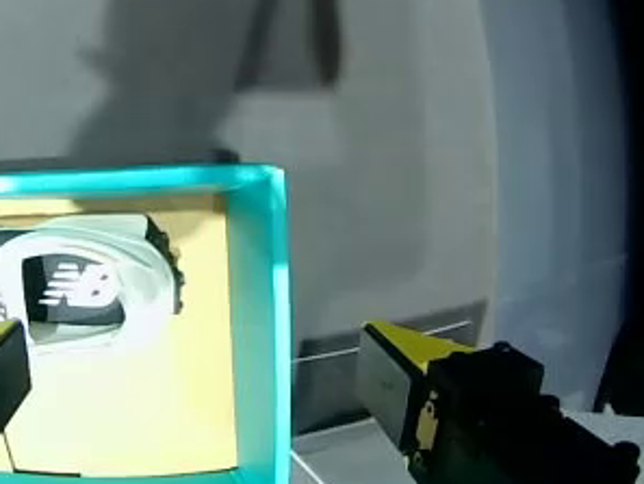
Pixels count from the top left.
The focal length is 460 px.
The camera sees the spot at pixel 133,248 at a depth of 264 millimetres.
The camera sees the spot at pixel 142,139 at a depth of 327 millimetres.
The camera is separated from the spot at pixel 603,107 by 1611 millimetres.
